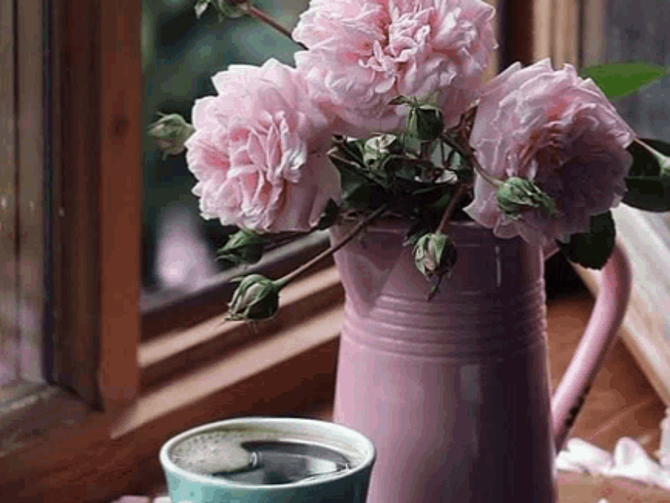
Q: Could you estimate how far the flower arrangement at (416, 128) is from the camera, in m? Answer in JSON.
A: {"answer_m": 1.17}
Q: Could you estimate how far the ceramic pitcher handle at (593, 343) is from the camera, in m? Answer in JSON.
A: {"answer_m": 1.37}
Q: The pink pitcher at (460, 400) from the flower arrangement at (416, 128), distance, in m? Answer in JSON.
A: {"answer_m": 0.16}
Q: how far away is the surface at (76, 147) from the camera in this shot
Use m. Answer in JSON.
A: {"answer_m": 1.36}
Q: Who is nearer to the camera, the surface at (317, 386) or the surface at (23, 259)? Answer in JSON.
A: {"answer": "surface at (23, 259)"}
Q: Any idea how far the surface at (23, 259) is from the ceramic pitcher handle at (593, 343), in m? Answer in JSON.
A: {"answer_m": 0.31}
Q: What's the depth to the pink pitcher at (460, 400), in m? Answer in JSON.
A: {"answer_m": 1.26}
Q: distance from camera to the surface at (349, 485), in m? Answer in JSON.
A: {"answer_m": 1.19}
